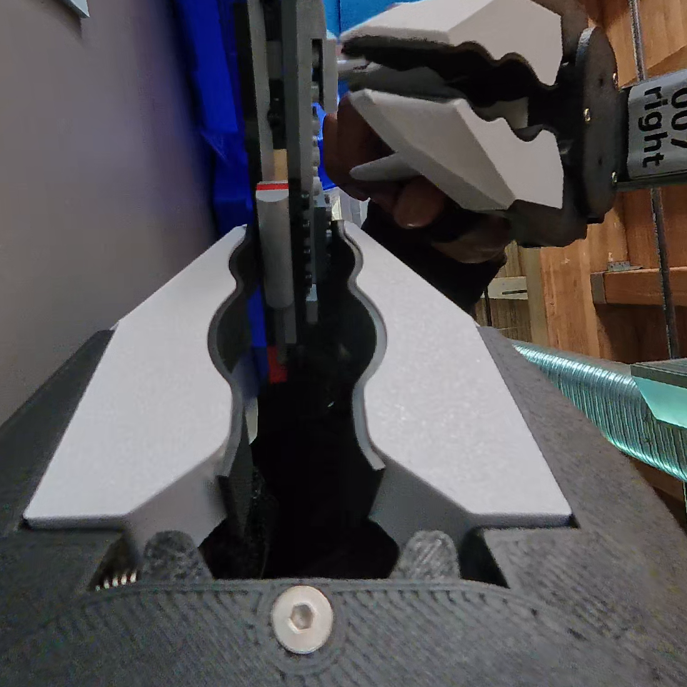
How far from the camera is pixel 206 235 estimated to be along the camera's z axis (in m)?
0.322

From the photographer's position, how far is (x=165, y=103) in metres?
0.225

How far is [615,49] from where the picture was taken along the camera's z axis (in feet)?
12.144

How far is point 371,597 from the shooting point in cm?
5.6

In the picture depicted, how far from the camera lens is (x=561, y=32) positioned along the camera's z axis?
0.171m

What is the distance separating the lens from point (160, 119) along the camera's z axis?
21.0cm

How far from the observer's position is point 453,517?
6.9 cm

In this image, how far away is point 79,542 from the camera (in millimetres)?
62

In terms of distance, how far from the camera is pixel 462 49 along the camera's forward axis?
0.405 feet
